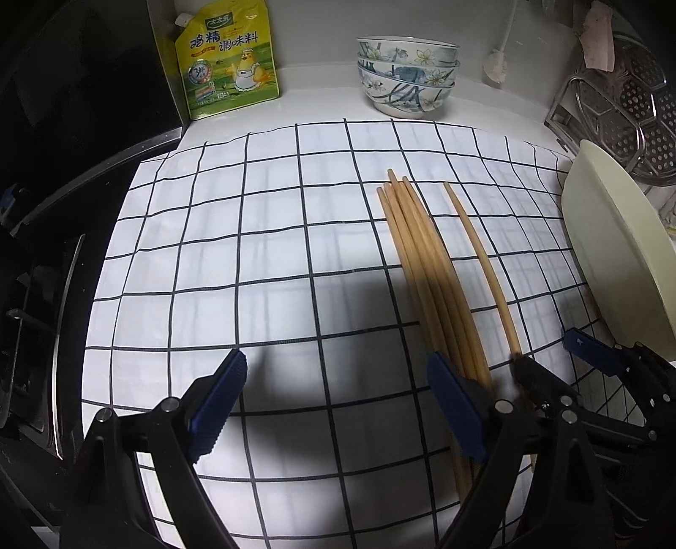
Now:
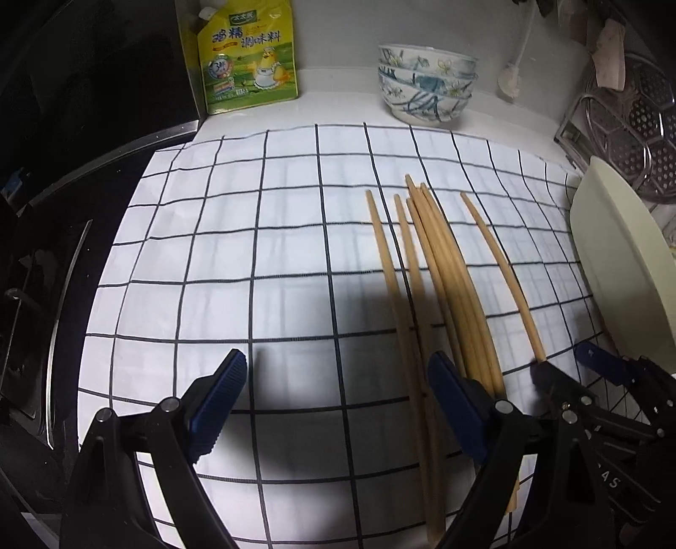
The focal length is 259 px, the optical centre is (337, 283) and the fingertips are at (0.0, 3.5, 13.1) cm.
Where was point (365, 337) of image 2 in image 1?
[348, 337]
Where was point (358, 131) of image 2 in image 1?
[338, 127]
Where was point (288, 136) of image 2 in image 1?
[268, 138]
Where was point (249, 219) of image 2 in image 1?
[233, 226]
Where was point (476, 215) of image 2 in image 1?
[458, 206]
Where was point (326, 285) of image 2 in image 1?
[308, 287]
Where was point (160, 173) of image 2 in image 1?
[146, 184]
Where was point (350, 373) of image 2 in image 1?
[335, 373]
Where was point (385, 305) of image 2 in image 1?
[367, 305]
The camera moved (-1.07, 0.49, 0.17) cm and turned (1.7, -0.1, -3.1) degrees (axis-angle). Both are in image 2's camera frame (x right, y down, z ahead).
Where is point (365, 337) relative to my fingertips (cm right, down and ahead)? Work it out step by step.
Same point in image 1: (348, 337)
Lens distortion: small
Without the rotation = (348, 337) rotated by (-1.7, 0.1, 3.1) degrees = (345, 346)
Disparity in x = 345 − 365 = -20 px
Pixels from centre = 345 − 337 = 8 px
Depth = (focal length × move right − pixels from centre × move ahead) / disparity = (259 × (-1.07) − 8 × 0.17) / (-20) = (-277.13 − 1.36) / (-20) = -278.49 / (-20) = 13.9 cm
Right of the camera = (x − centre x) × depth / focal length = (365 − 337) × 13.9 / 259 = 1.5 cm
Down from the camera = (y − centre y) × depth / focal length = (337 − 283) × 13.9 / 259 = 2.9 cm
From the fingertips = (right, down, depth) − fingertips = (1.5, 2.9, 13.9) − (0.0, 3.5, 13.1) = (1.5, -0.6, 0.8) cm
Between the fingers? maybe
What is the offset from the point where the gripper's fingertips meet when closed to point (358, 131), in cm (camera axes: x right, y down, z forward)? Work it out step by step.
Same point in image 1: (338, 127)
Lens distortion: too large to triangulate
Depth by eye ≈ 21.3 cm
Right of the camera ≈ 1.9 cm
Down from the camera ≈ -14.3 cm
From the fingertips = (right, down, depth) − fingertips = (1.9, -14.3, 21.3) − (0.0, 3.5, 13.1) = (1.9, -17.8, 8.2) cm
Between the fingers? no
